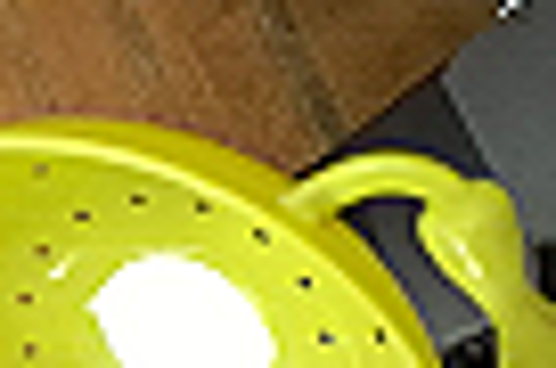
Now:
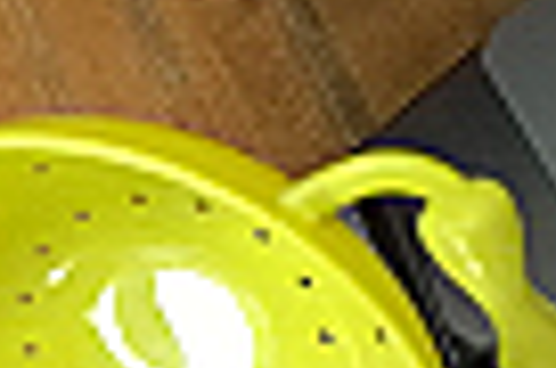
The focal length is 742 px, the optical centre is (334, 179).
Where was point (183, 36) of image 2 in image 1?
[159, 35]
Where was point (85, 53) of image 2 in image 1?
[62, 44]
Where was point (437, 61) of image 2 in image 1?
[405, 70]
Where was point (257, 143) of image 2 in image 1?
[231, 140]
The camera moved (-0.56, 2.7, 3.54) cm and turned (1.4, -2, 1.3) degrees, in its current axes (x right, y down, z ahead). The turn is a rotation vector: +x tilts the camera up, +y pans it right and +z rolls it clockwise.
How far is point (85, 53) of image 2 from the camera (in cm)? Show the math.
In image 1: (62, 44)
Lens distortion: small
Corrected for the turn = (62, 44) rotated by (-1.4, 2, -1.3) degrees = (89, 70)
Shift in y = 70 - 53 = 17 px
Pixels from centre = 70 - 179 = -109 px
Depth = (focal length * move down - pixels from centre * move ahead) / shift = (742 * 2.7 - (-109) * 3.54) / 17 = (2003.4 - (-385.86)) / 17 = 2389.26 / 17 = 140.5 cm
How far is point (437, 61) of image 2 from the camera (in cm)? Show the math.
In image 1: (405, 70)
Lens distortion: small
Corrected for the turn = (405, 70) rotated by (-1.4, 2, -1.3) degrees = (429, 86)
Shift in y = 86 - 61 = 25 px
Pixels from centre = 86 - 179 = -93 px
Depth = (focal length * move down - pixels from centre * move ahead) / shift = (742 * 2.7 - (-93) * 3.54) / 25 = (2003.4 - (-329.22)) / 25 = 2332.62 / 25 = 93.3 cm
